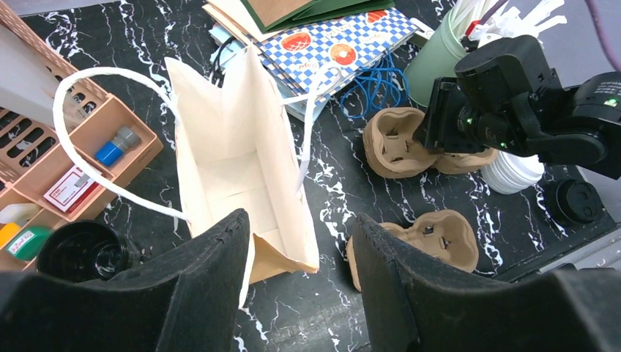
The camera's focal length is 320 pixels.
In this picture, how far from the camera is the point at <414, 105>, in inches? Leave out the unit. 24.1
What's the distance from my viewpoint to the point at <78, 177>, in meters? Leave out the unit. 0.436
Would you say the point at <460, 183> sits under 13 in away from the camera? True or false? False
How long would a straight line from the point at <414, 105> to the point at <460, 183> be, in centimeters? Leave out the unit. 17.1
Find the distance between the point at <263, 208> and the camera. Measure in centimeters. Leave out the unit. 50.7
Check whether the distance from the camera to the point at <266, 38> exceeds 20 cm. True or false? True
